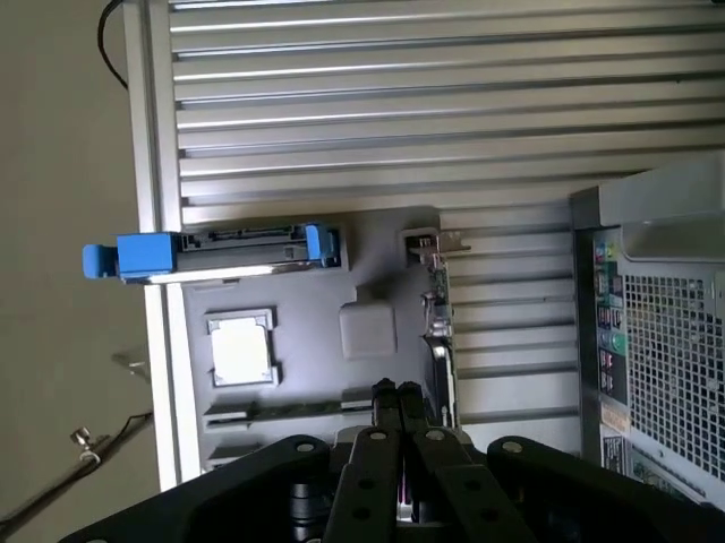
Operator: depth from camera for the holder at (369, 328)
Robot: 9.0 inches
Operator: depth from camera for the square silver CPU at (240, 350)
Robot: 14.0 inches
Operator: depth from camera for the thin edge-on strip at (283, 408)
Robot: 14.5 inches
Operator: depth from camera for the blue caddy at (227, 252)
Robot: 8.6 inches
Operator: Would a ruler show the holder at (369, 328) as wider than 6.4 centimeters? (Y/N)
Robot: N
